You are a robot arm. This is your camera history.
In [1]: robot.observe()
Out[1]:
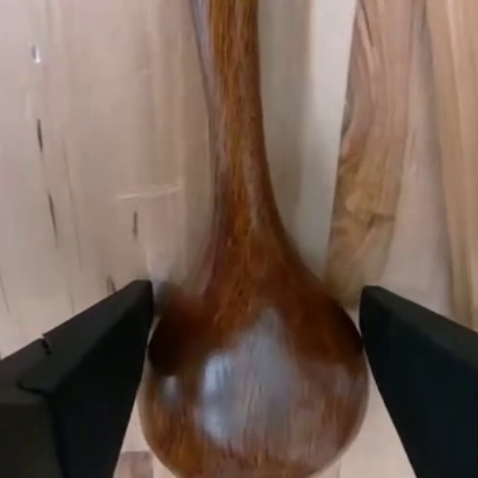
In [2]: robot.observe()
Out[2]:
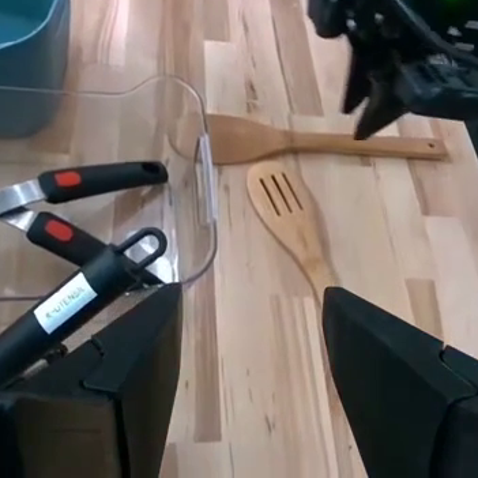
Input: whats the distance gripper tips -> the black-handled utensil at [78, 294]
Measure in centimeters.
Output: around 9.7 centimetres
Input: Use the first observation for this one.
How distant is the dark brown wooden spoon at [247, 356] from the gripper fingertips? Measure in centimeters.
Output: around 2.2 centimetres
